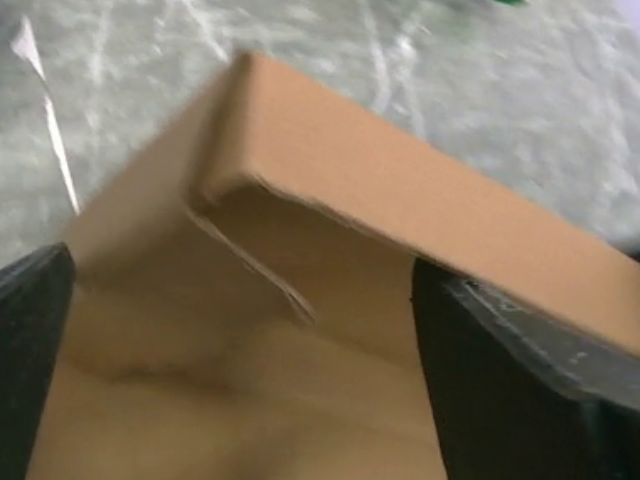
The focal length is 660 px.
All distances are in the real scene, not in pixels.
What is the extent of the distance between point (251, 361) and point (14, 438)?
10.4 centimetres

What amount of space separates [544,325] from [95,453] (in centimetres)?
14.6

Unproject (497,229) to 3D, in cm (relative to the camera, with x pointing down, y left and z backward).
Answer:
(-0.2, -3.6, -13.9)

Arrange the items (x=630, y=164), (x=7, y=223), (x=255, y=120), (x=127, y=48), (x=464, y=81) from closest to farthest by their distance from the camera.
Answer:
(x=255, y=120)
(x=7, y=223)
(x=127, y=48)
(x=464, y=81)
(x=630, y=164)

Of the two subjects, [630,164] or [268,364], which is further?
[630,164]

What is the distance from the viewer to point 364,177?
12.0 centimetres

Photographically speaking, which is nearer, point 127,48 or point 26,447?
point 26,447

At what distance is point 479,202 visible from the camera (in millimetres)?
139

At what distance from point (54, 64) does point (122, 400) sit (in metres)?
0.132

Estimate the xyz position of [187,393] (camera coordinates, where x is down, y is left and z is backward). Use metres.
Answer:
(0.051, 0.044, -0.221)

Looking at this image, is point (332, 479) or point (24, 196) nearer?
point (24, 196)

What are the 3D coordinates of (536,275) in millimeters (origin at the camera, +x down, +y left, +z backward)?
(7, -44, -140)

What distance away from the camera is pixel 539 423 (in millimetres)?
84

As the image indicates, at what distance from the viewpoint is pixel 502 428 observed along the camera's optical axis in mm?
97

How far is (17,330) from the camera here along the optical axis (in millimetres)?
116

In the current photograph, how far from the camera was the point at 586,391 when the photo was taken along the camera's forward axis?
7.8 centimetres

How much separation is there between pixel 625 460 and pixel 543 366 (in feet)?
0.077

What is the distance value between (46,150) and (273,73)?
0.480ft

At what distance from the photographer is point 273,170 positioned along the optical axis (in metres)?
0.106

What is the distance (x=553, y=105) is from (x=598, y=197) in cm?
7.4

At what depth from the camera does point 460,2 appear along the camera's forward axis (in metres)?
0.468

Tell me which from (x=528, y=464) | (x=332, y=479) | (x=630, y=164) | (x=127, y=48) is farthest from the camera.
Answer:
(x=630, y=164)

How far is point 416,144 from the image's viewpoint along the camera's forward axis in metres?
0.134
